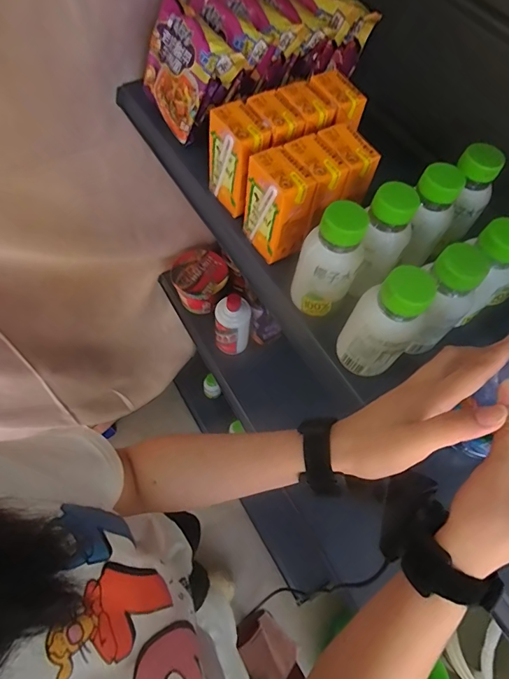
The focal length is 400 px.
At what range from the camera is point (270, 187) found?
39.1 centimetres

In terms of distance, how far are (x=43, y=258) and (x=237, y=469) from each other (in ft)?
2.306

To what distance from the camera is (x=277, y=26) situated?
1.662 feet

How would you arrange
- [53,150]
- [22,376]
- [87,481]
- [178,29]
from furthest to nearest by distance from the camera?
[22,376] > [53,150] > [178,29] > [87,481]

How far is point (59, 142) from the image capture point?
60.9 centimetres

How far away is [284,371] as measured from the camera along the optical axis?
1.170 meters

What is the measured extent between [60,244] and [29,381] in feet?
1.015

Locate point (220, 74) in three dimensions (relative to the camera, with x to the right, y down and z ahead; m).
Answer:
(-0.041, -0.323, 0.485)

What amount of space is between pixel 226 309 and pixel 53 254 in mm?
374

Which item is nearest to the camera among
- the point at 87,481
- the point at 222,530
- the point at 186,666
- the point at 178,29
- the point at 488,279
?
the point at 186,666

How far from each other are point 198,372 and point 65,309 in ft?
1.784

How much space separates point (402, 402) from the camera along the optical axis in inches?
11.36

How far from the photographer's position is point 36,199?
27.38 inches

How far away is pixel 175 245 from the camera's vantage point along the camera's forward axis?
979mm

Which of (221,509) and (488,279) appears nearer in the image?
(488,279)

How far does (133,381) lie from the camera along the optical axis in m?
1.250

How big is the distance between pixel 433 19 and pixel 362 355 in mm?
503

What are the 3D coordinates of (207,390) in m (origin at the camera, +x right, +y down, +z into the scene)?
(-0.164, 0.176, 1.383)

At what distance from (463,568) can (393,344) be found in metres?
0.172

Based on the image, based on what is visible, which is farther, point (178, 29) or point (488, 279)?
point (178, 29)

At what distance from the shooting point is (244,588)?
3.967ft

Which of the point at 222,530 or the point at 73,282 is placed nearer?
the point at 73,282

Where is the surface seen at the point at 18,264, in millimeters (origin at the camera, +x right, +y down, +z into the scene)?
(-471, -150, 793)
